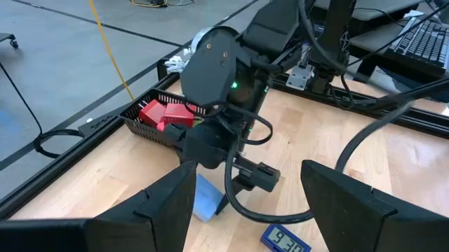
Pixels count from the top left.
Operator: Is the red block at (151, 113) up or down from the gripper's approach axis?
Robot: Down
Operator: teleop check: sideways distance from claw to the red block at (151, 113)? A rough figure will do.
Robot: Left 16 centimeters
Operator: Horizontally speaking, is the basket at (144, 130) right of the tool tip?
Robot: No
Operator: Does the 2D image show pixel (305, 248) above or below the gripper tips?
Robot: Below
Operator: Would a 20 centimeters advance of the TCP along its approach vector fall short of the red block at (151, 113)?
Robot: Yes
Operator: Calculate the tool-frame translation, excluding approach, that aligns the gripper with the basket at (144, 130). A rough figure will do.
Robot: Left 17 centimeters and down 9 centimeters
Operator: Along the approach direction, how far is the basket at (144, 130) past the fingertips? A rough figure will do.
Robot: Approx. 30 centimeters
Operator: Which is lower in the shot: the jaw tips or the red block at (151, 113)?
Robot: The jaw tips
